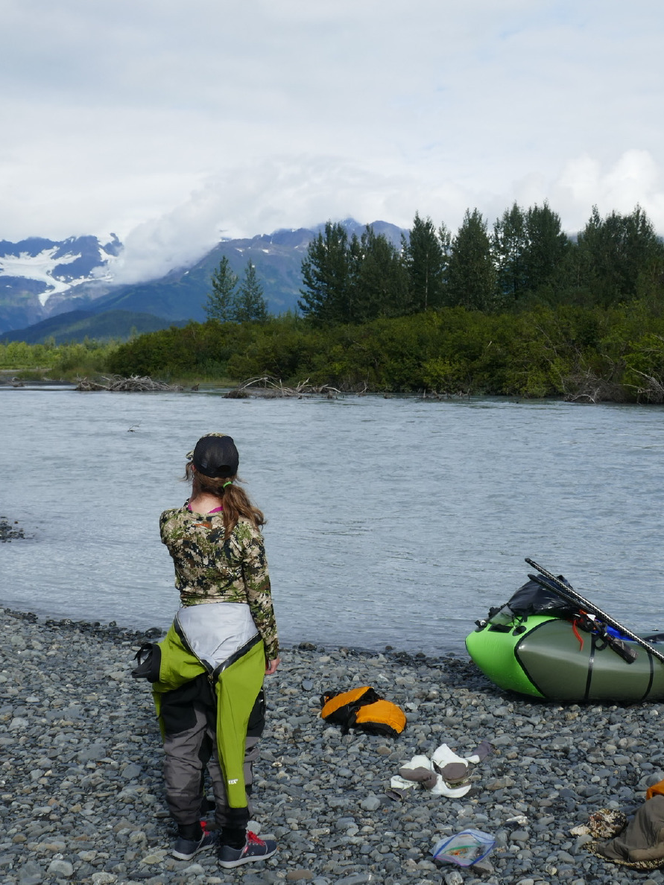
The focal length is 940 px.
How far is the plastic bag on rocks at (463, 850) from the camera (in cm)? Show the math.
Endpoints: (437, 860), (490, 834)
True size ≈ 34.8 cm
Size in pixels = √((490 − 437)² + (860 − 834)²) = 59 px
Distance from the camera = focal length × true size ÷ size in pixels = 940 × 34.8 ÷ 59 = 554.4 cm
